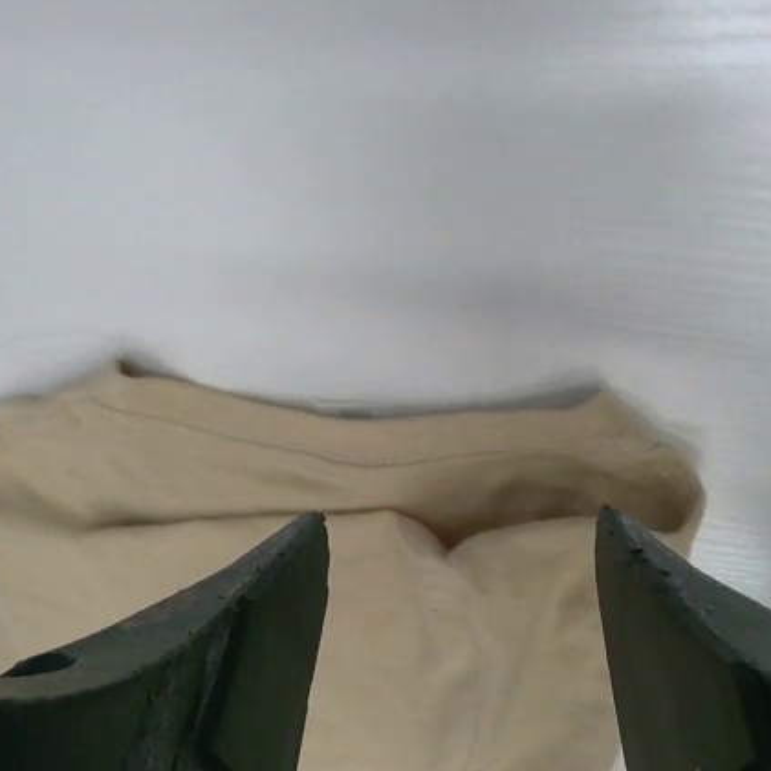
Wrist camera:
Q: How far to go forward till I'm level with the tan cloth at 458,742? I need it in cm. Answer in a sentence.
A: Projected onto the approach axis, the distance from the fingertips to the tan cloth at 458,742 comes to 1.6cm.
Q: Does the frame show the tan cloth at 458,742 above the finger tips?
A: No.
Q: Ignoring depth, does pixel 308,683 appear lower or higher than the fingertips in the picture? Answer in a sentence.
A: In the picture, pixel 308,683 appears lower than the fingertips.
